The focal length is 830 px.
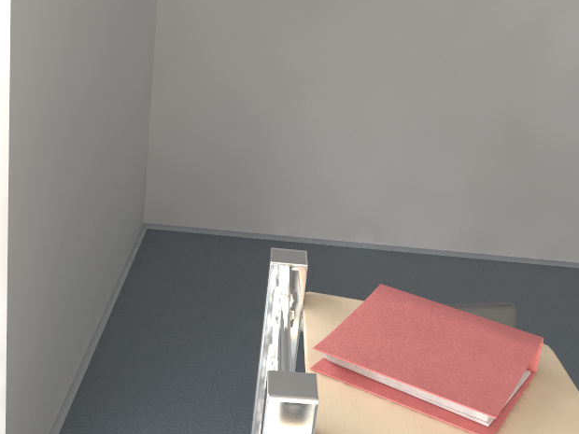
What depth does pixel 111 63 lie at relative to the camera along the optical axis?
159 inches

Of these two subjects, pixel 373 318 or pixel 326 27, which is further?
pixel 326 27

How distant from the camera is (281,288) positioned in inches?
63.4

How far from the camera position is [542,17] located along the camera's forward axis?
546 centimetres

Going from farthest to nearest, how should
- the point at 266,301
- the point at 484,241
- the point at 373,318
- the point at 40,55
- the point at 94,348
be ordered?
1. the point at 484,241
2. the point at 94,348
3. the point at 40,55
4. the point at 266,301
5. the point at 373,318

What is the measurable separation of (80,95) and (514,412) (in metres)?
2.57

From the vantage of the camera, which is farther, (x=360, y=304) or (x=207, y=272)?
(x=207, y=272)

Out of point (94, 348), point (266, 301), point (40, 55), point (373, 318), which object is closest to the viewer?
point (373, 318)

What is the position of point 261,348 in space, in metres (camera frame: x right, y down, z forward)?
(-0.05, 0.26, 1.66)

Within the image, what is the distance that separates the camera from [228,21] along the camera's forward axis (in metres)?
5.45

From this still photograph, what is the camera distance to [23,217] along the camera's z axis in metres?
2.80

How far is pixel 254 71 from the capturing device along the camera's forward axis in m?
5.57

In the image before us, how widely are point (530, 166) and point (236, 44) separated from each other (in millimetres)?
2245

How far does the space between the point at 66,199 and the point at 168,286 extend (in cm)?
175

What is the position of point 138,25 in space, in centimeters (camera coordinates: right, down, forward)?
(-86, -109, 475)

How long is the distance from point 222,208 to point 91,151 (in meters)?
2.15

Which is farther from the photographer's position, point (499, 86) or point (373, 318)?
point (499, 86)

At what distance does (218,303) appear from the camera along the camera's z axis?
16.1ft

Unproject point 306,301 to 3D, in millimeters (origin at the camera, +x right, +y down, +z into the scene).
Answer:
(35, 166, 1656)

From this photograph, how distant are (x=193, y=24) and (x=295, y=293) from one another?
4.14 meters

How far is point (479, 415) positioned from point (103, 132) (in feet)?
10.1

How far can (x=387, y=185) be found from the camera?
19.2ft

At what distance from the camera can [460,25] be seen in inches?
215
